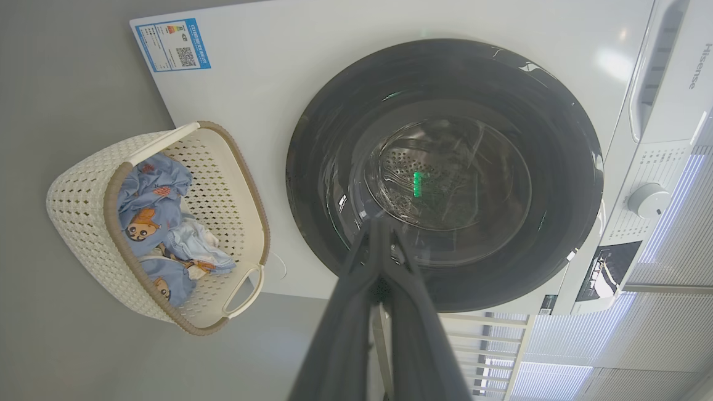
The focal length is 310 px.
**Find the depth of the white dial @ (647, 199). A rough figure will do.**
43 cm

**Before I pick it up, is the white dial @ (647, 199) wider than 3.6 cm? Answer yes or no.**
yes

